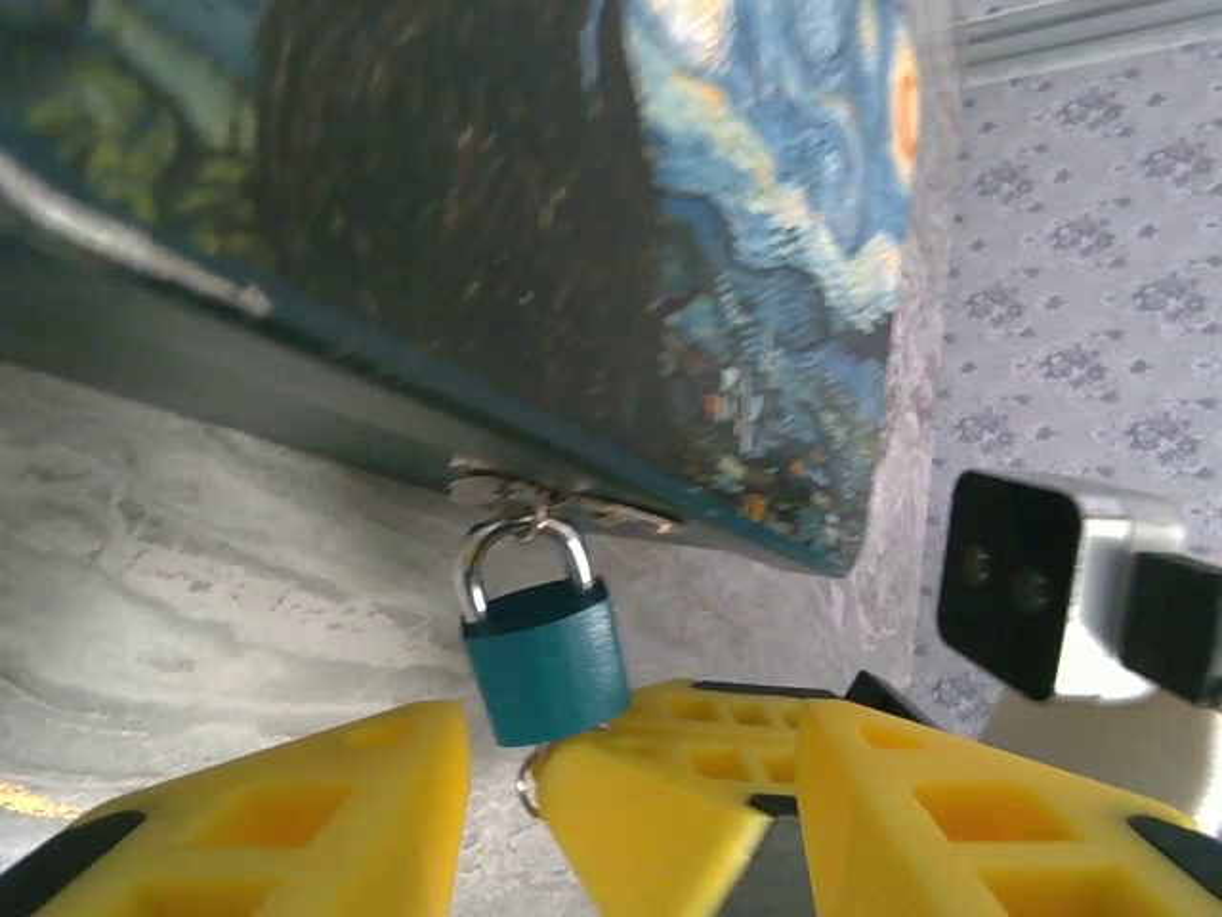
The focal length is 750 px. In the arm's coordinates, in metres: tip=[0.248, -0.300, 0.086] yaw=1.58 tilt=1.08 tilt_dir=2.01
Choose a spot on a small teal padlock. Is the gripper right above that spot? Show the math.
Small teal padlock: pixel (545, 654)
Where the gripper would land: (275, 647)
Error right in the image ≈ 0.016 m
Error up in the image ≈ 0.002 m
Image right, in the arm's axes = (cos(yaw), sin(yaw)) = (cos(1.58), sin(1.58)) = (-0.009, 1.000)
Image up, in the arm's axes = (-sin(yaw), cos(yaw)) = (-1.000, -0.009)
Move = error right · image right + error up · image up = 0.016 · (-0.009, 1.000) + 0.002 · (-1.000, -0.009) = (-0.002, 0.016) m
Goal = tip + move = (0.248, -0.300) + (-0.002, 0.016) = (0.246, -0.284) m
Distance to move = √((-0.002)² + 0.016²) = 0.016 m
Lined up (within 0.02 m)? 0.016 < 0.02, so yes
